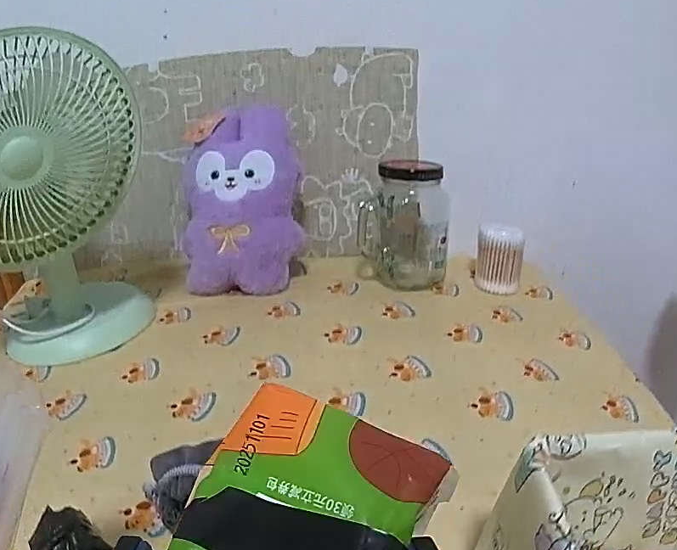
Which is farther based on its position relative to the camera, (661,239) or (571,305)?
(661,239)

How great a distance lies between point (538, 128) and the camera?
665mm

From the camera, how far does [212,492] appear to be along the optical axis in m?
0.109

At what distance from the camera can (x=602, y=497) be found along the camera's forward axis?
0.675 ft

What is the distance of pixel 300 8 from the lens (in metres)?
0.595

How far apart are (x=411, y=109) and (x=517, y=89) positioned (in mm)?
149

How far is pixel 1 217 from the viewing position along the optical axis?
1.202 feet

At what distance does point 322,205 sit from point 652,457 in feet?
1.775

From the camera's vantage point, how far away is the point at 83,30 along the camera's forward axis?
1.872 ft

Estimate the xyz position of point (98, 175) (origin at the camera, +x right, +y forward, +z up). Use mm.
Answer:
(-203, 421, 97)

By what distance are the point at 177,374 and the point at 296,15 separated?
456mm

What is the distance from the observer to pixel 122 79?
40.8 cm

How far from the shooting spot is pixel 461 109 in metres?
0.653

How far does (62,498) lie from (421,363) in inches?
12.21

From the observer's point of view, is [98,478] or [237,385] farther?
[237,385]

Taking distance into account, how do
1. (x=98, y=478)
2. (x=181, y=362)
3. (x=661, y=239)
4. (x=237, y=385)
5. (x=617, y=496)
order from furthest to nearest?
1. (x=661, y=239)
2. (x=181, y=362)
3. (x=237, y=385)
4. (x=98, y=478)
5. (x=617, y=496)

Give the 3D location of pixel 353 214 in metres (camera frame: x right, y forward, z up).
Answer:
(0.021, 0.695, 0.081)

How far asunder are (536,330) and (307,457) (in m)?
0.452

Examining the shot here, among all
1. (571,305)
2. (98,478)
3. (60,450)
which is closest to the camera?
(98,478)

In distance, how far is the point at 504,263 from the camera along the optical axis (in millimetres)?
592

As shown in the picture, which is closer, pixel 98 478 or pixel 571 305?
pixel 98 478

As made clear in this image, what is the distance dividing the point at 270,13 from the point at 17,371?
506 millimetres

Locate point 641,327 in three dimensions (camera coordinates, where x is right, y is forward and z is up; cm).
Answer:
(51.4, 78.2, -5.4)
